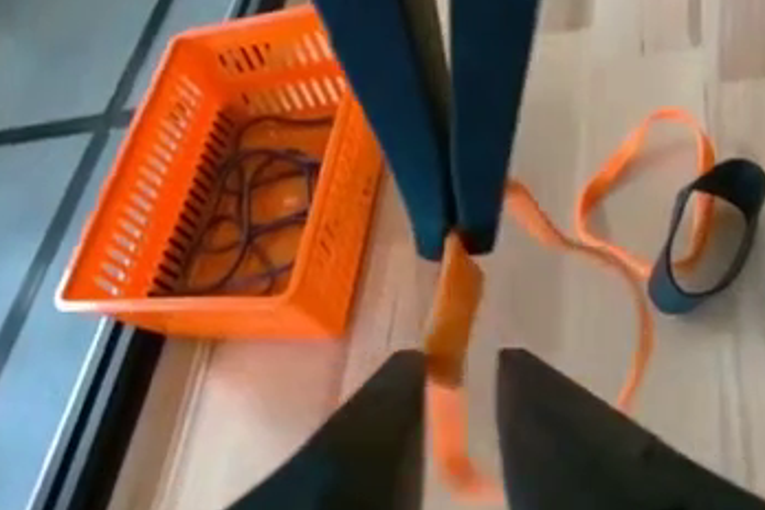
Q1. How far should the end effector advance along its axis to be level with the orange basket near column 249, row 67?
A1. 0.262 metres

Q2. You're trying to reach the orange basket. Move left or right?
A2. left

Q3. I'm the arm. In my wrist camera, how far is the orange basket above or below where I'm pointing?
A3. up: 0.026 metres

